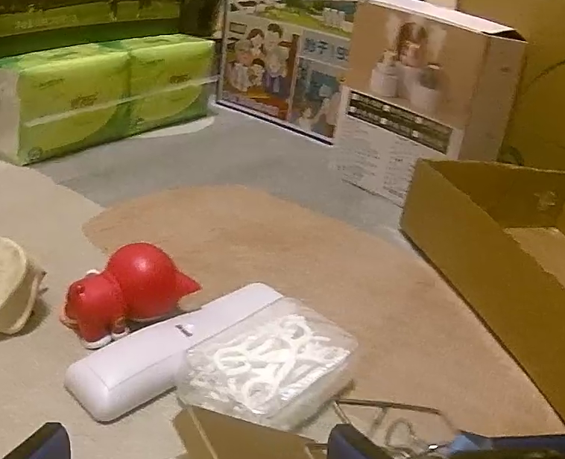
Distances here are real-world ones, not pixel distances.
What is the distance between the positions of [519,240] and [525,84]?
0.542 feet

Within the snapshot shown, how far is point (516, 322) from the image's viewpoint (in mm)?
332

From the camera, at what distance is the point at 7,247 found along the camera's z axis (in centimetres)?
27.6

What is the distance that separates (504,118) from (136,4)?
407 mm

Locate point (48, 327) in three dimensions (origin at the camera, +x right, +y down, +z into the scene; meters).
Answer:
(-0.130, 0.053, 0.287)

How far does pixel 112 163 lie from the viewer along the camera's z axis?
495 mm

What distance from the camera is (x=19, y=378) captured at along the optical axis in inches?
9.87

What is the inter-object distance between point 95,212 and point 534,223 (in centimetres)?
41.4

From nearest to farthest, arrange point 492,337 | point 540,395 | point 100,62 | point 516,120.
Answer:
1. point 540,395
2. point 492,337
3. point 100,62
4. point 516,120

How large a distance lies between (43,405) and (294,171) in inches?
14.06

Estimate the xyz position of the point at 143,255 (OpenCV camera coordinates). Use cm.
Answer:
(-7.5, 1.3, 29.6)

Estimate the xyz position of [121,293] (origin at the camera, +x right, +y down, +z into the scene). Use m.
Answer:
(-0.085, 0.033, 0.285)

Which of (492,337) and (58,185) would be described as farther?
(58,185)

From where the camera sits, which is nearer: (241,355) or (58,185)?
(241,355)

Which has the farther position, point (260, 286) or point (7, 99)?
point (7, 99)

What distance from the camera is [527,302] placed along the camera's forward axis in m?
0.322

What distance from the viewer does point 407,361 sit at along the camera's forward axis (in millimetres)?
318

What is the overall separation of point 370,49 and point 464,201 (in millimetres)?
182

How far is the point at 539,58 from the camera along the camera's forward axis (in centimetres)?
50.8

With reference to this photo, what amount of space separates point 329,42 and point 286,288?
0.336 meters

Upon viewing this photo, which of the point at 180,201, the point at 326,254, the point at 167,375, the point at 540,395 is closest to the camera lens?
the point at 167,375

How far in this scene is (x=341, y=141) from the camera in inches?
21.07

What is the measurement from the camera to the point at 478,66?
0.427 metres
